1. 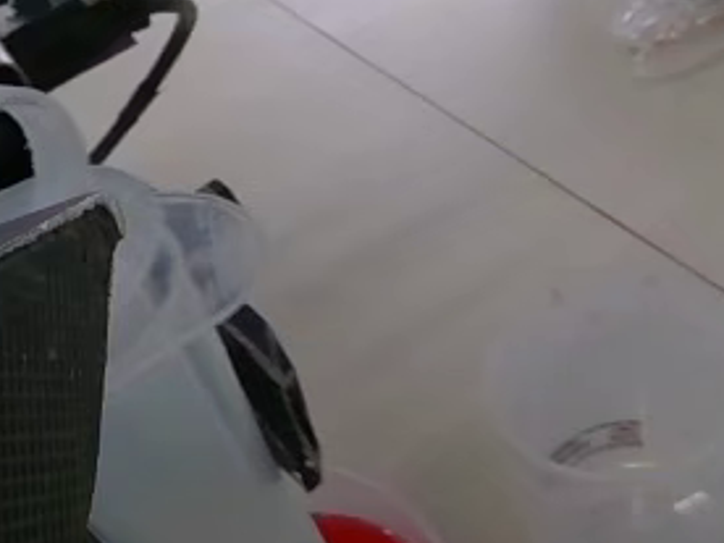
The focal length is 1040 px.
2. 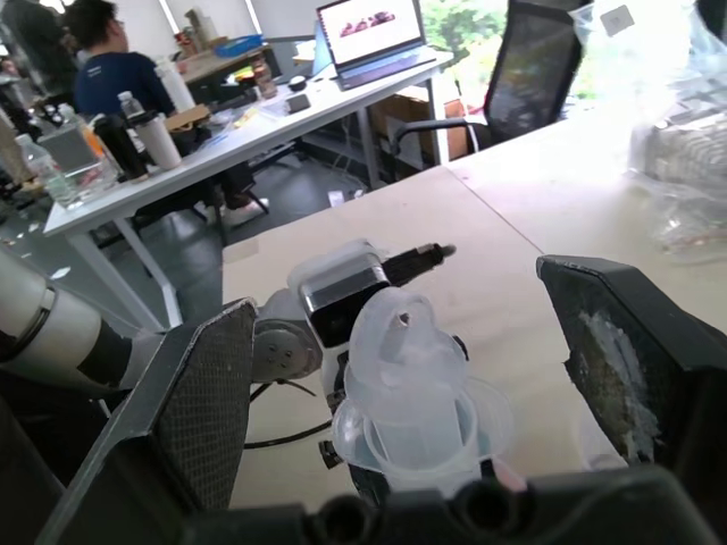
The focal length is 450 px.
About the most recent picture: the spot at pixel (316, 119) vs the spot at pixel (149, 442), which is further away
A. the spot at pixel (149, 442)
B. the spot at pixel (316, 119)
B.
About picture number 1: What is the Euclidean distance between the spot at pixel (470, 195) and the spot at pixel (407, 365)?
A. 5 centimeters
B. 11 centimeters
B.
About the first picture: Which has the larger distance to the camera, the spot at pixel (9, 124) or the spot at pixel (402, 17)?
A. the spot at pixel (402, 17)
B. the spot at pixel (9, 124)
A.
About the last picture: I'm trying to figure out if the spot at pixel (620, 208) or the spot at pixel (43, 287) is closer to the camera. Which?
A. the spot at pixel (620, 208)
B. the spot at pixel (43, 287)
B.
